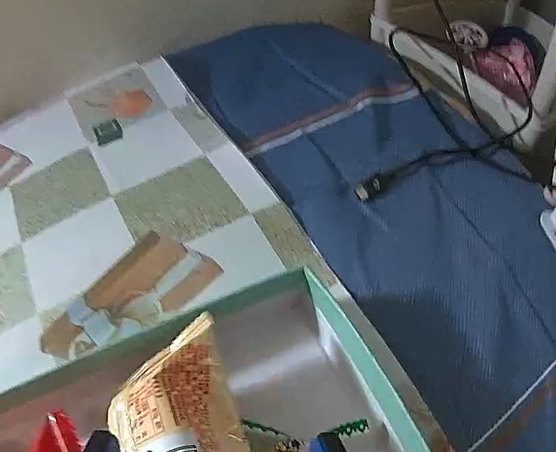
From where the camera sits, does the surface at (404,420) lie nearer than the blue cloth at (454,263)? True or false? true
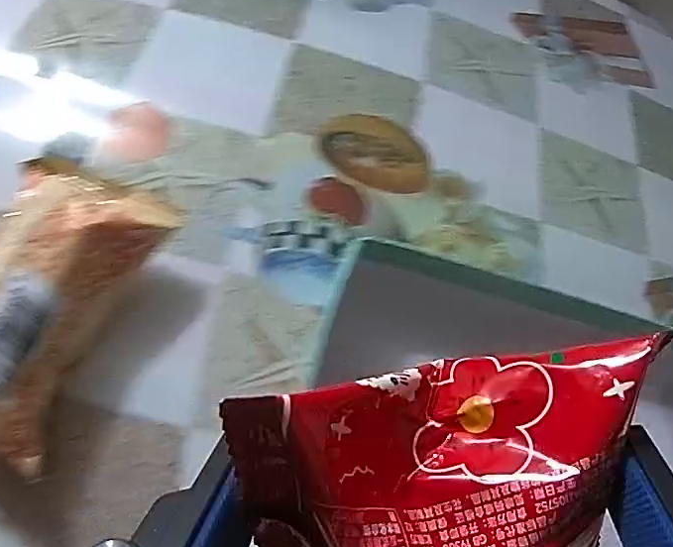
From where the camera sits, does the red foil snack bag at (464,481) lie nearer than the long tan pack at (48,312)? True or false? true
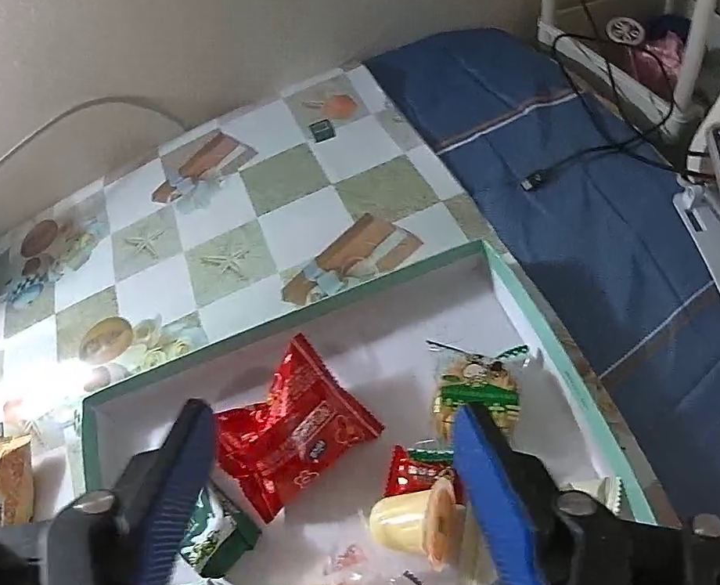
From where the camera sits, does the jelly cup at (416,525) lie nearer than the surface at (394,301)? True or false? true
